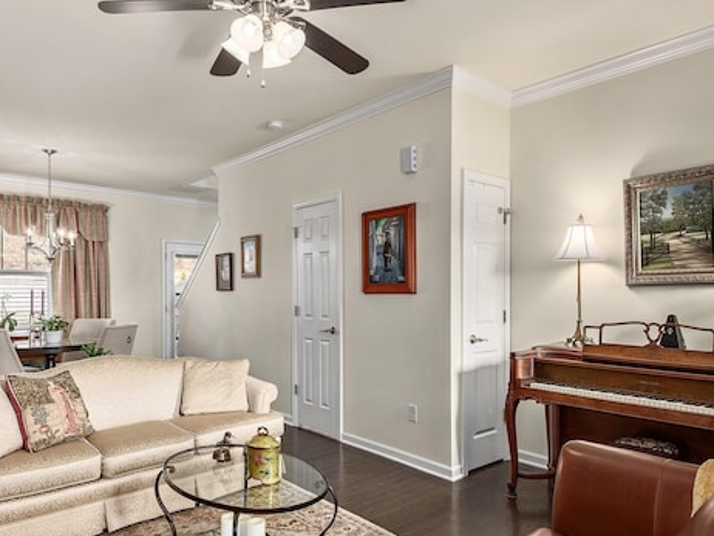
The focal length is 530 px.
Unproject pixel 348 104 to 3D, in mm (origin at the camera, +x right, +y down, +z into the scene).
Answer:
(-72, -1245, 4106)

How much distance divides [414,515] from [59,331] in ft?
13.2

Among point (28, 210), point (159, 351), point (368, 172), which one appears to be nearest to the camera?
point (368, 172)

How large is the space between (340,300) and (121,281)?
421 centimetres

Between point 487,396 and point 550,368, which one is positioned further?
point 487,396

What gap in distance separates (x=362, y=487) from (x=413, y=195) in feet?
6.53

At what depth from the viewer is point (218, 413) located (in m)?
3.45

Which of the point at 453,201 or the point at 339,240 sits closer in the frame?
the point at 453,201

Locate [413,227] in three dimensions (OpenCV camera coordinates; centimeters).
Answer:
(39, -28, 378)

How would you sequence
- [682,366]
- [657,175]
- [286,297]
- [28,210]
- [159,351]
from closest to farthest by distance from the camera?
[682,366] → [657,175] → [286,297] → [28,210] → [159,351]

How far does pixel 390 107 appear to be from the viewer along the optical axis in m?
3.96

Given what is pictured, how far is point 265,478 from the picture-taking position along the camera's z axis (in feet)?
7.24

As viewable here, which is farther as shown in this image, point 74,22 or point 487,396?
point 487,396

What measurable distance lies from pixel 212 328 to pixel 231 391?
2.53 meters

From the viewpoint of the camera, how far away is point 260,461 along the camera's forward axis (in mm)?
2221

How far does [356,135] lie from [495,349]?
1955 millimetres

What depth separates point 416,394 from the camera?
147 inches

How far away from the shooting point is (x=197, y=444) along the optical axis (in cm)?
298

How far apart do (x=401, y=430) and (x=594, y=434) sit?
1.25 metres

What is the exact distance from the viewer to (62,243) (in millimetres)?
6401

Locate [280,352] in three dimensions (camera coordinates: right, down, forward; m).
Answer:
(-0.73, 0.81, 4.97)

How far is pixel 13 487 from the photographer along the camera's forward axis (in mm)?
2337

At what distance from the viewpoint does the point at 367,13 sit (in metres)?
2.80
